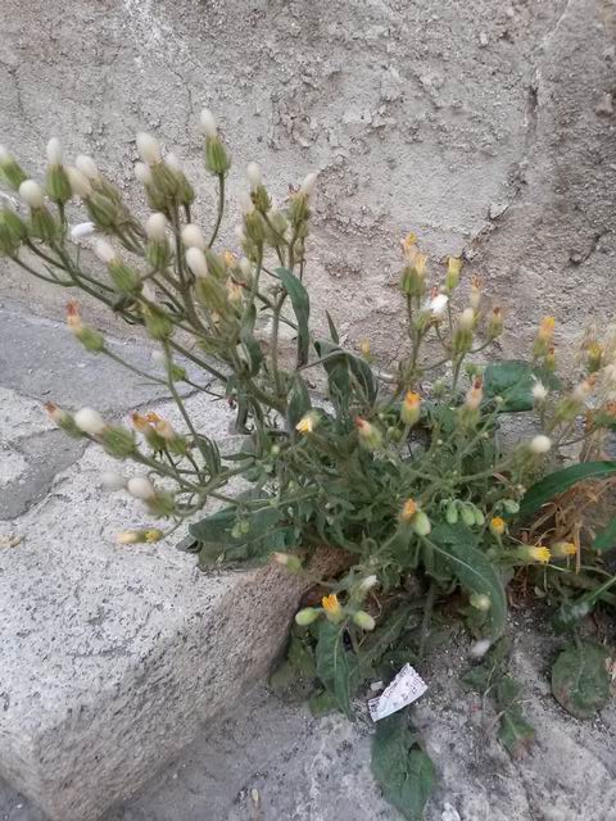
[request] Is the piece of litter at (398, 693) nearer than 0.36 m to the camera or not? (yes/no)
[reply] no
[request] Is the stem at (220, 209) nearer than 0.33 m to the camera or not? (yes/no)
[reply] no
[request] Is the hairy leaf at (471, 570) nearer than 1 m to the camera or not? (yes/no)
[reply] yes
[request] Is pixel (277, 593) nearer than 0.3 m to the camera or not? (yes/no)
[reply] no
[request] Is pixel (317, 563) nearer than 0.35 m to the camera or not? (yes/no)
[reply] no
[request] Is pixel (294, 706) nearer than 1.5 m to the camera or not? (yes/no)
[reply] yes
